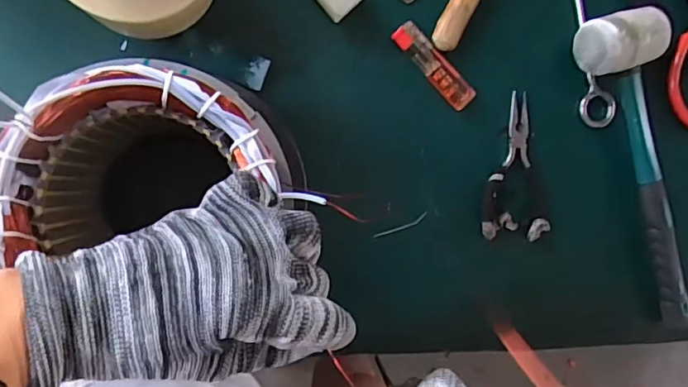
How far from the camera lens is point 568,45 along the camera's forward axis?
46.3cm

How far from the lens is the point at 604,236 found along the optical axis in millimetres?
487

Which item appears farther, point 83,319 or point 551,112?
point 551,112

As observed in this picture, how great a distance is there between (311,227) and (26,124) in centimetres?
14.2

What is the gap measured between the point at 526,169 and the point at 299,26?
9.02 inches

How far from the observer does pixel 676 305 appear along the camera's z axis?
477 mm

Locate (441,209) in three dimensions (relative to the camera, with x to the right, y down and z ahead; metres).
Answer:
(0.086, 0.014, 0.472)

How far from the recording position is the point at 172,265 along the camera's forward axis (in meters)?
0.22

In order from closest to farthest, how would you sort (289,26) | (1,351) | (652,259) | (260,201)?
(1,351), (260,201), (289,26), (652,259)

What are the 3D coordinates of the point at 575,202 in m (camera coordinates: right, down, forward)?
(0.211, 0.008, 0.486)

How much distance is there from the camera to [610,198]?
482 mm

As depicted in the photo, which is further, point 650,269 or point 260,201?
point 650,269

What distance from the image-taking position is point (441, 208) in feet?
1.55

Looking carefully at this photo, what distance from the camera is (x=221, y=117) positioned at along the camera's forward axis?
0.27 meters

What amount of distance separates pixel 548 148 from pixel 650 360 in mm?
1026

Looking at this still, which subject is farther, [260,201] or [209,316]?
[260,201]

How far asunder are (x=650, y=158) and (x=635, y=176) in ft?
0.06

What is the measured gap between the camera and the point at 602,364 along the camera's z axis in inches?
49.41

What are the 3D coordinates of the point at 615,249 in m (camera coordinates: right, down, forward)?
(0.248, 0.051, 0.487)

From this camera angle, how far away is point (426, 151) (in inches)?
18.28

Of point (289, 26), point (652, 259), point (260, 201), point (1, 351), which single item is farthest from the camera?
point (652, 259)

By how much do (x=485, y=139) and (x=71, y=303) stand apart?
35.6cm

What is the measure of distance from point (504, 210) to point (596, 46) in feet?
0.50
